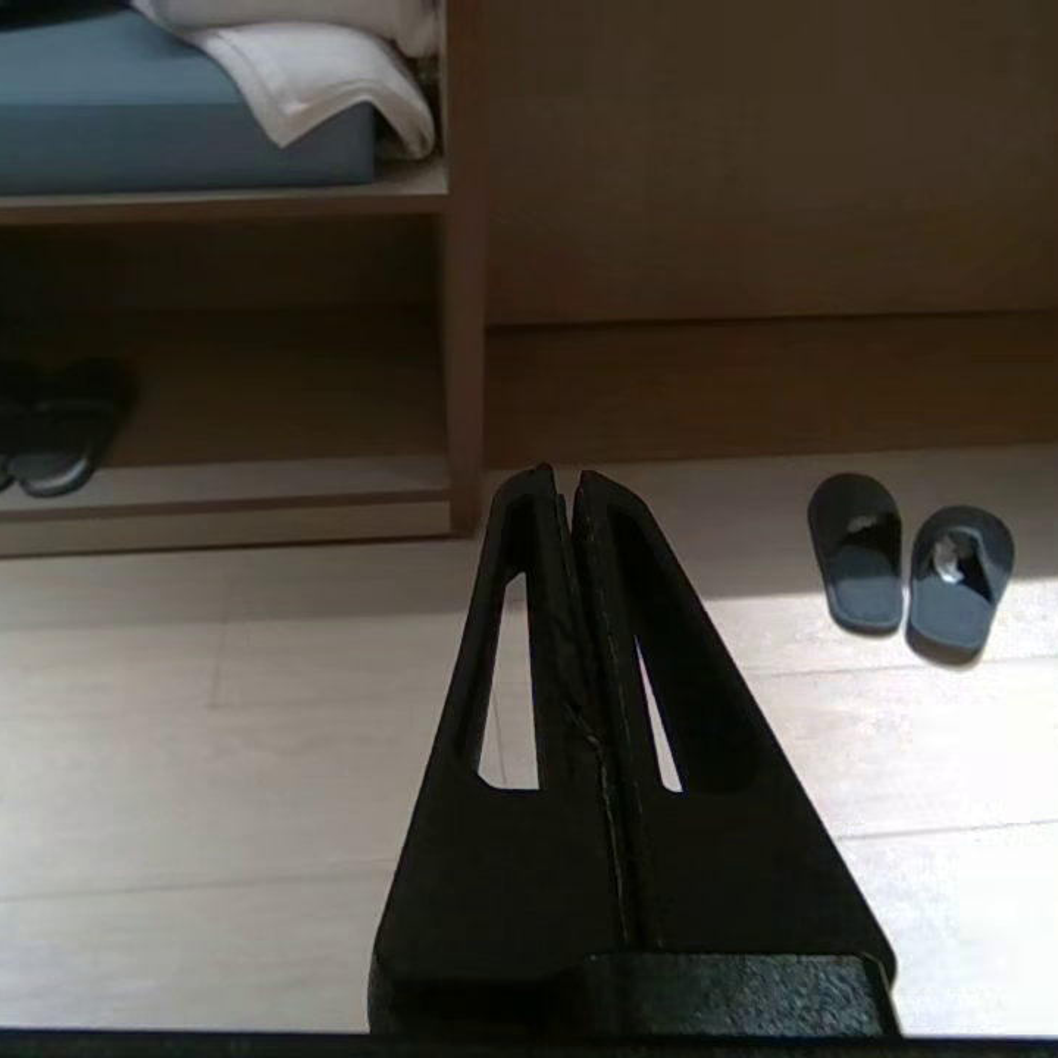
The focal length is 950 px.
**What does the slipper seen at (851, 504) measure across in centimeters?**
9.8 cm

